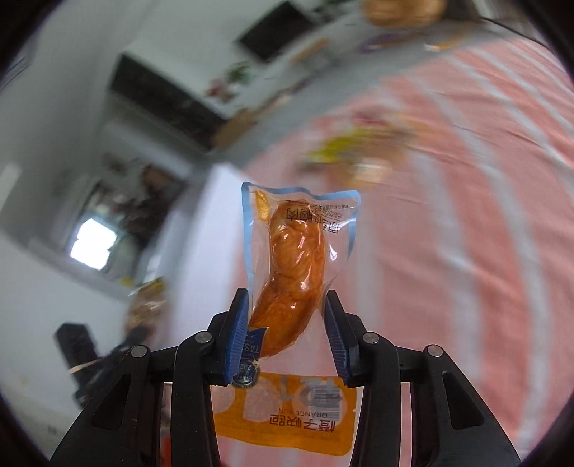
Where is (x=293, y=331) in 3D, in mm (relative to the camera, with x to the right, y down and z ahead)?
(5, 55, 122)

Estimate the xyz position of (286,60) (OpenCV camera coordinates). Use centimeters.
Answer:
(2.2, -203.8, 195.6)

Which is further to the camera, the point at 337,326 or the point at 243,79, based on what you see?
the point at 243,79

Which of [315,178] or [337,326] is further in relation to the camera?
[315,178]

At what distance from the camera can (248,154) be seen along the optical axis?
2198 millimetres

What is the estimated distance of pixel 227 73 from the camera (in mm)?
2293

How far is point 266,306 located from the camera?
12.4 cm

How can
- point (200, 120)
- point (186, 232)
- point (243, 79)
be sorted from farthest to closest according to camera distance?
point (200, 120) → point (243, 79) → point (186, 232)

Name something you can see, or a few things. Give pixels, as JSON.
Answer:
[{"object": "orange bun packet", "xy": [287, 413]}]

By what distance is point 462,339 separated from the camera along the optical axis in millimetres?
135

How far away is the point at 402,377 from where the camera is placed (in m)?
0.07

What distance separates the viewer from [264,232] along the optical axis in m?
0.13

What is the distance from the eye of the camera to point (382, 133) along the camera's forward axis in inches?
12.02

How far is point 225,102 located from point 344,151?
311.0 cm

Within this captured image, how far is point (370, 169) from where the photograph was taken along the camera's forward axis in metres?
0.30

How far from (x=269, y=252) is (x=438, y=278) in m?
0.17

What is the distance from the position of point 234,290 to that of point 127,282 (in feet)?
12.81

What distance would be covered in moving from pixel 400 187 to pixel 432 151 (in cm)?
7.2
